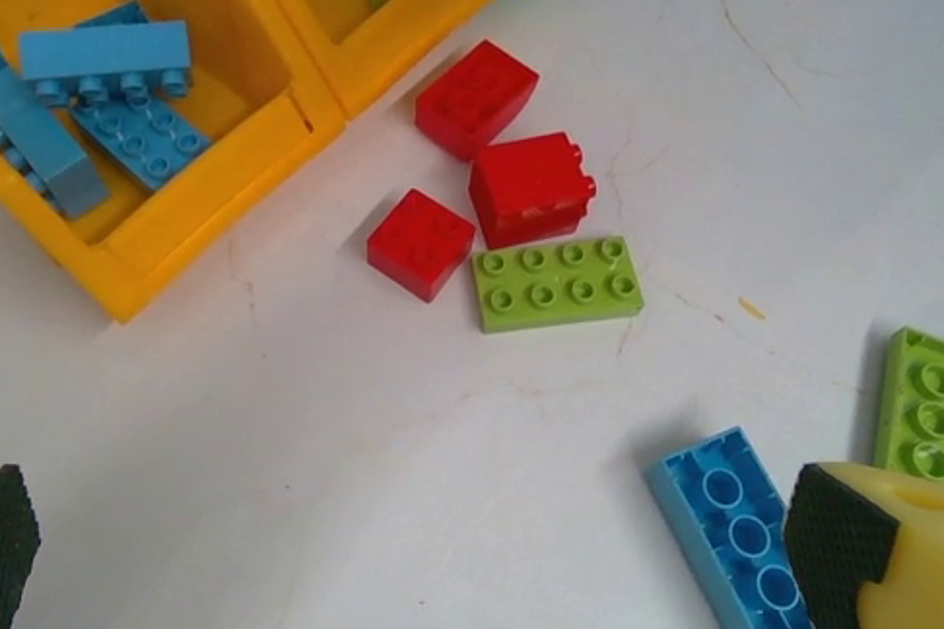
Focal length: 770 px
(1) Zoomed in at the top of this image and scrolling down, which of the blue brick located at (715, 494) or the lime green lego located at (577, 280) comes into view first?
Solution: the lime green lego
(2) If the robot shifts sideways to the camera's left, does it go away from or toward the blue brick located at (715, 494)?
Solution: away from
